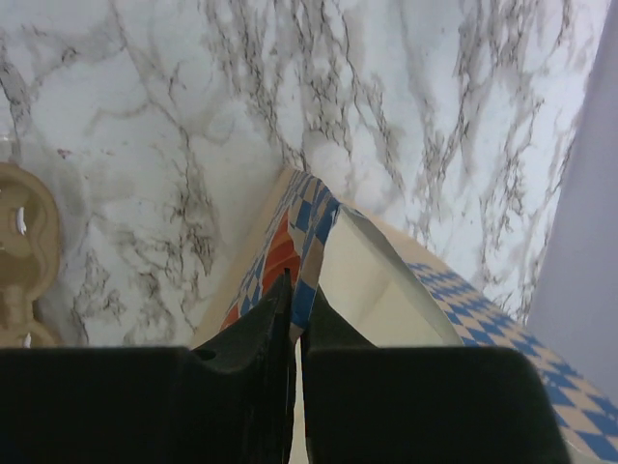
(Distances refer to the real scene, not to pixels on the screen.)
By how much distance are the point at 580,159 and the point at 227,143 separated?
48.3 centimetres

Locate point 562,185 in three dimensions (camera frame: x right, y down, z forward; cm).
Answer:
(36.1, -7.0, 54.0)

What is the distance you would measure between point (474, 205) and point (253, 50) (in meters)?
0.32

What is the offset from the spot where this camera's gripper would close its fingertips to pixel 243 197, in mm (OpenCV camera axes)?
(-57, -53, 202)

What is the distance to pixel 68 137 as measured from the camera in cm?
28.1

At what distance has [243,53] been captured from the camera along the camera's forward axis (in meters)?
0.31

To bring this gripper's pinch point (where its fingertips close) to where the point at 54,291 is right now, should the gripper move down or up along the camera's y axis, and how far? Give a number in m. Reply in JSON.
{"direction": "down", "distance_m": 0.028}

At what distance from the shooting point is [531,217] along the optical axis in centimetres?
53.1

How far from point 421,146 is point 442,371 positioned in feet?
1.35

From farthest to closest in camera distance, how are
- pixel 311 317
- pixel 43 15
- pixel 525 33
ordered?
pixel 525 33 → pixel 43 15 → pixel 311 317

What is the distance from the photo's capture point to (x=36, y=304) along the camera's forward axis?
31.0 centimetres

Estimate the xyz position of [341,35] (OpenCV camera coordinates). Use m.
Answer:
(0.027, -0.178, 0.338)

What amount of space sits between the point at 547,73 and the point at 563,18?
0.06 m

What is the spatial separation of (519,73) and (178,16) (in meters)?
0.38

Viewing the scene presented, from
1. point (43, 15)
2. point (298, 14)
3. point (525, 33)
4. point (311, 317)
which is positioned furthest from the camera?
point (525, 33)

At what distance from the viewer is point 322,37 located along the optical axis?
1.089 ft

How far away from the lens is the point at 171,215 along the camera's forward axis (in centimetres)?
33.0

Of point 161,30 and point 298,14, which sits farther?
point 298,14

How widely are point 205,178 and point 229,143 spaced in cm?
3.7

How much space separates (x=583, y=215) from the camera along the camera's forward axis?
1.708 feet

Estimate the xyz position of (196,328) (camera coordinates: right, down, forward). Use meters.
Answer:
(-0.115, 0.093, 0.376)

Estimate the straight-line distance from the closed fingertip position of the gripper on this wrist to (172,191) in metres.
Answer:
0.22

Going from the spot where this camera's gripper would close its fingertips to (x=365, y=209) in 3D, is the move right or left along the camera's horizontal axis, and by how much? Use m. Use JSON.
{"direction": "right", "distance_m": 0.064}

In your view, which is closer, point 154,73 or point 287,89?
point 154,73

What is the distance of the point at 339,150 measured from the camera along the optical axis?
375 millimetres

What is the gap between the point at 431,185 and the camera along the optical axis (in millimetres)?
437

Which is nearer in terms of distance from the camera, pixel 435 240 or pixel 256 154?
pixel 256 154
